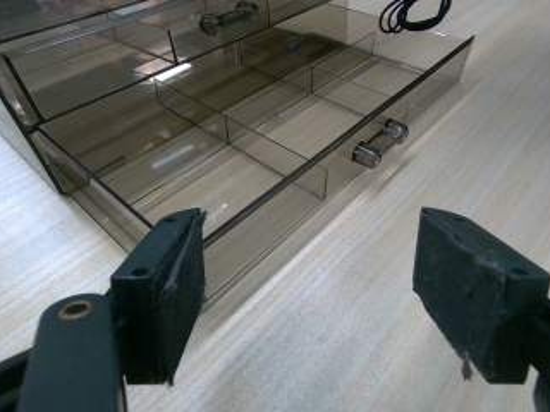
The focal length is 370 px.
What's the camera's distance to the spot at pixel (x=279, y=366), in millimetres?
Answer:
Roughly 120 millimetres.
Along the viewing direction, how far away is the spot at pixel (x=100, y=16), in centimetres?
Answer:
Roughly 16.1 centimetres.
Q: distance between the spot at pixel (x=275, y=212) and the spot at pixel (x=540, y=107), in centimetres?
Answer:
Roughly 19.0 centimetres.
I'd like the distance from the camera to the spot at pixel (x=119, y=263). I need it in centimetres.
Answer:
Roughly 15.3 centimetres.
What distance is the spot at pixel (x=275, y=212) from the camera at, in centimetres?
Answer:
Roughly 14.4 centimetres.
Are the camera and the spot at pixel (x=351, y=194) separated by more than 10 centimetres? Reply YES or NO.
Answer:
YES.
